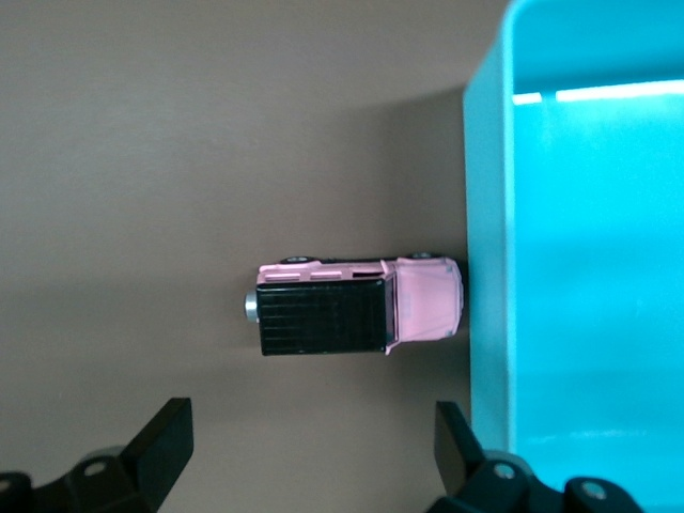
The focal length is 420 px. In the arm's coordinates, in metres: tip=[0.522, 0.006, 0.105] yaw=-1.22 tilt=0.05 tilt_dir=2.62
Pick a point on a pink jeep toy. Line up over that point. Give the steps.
Pink jeep toy: at (312, 305)
Spot straight below the gripper: (327, 355)
Gap right in the picture: about -0.007 m
Gap up in the picture: about 0.028 m
Picture right, in the arm's axes = (cos(yaw), sin(yaw)) = (cos(-1.22), sin(-1.22)) = (0.344, -0.939)
Picture up, in the arm's axes = (-sin(yaw), cos(yaw)) = (0.939, 0.344)
Move = gap right * picture right + gap up * picture up = -0.007 * (0.344, -0.939) + 0.028 * (0.939, 0.344) = (0.024, 0.016) m
New position = tip + move = (0.522, 0.006) + (0.024, 0.016) = (0.546, 0.022) m
Length of the move = sqrt(0.024^2 + 0.016^2) = 0.029 m
Lined up before moving (within 0.02 m)? 0.029 >= 0.02, so no
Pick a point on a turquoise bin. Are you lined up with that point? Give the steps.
Turquoise bin: at (573, 109)
Spot straight below the gripper: (327, 355)
Gap right in the picture: about 0.132 m
Gap up in the picture: about 0.128 m
Picture right, in the arm's axes = (cos(yaw), sin(yaw)) = (cos(-1.22), sin(-1.22)) = (0.344, -0.939)
Picture up, in the arm's axes = (-sin(yaw), cos(yaw)) = (0.939, 0.344)
Move = gap right * picture right + gap up * picture up = 0.132 * (0.344, -0.939) + 0.128 * (0.939, 0.344) = (0.166, -0.080) m
New position = tip + move = (0.522, 0.006) + (0.166, -0.080) = (0.688, -0.074) m
Length of the move = sqrt(0.166^2 + (-0.080)^2) = 0.184 m
Lined up (within 0.02 m)? 0.184 >= 0.02, so no
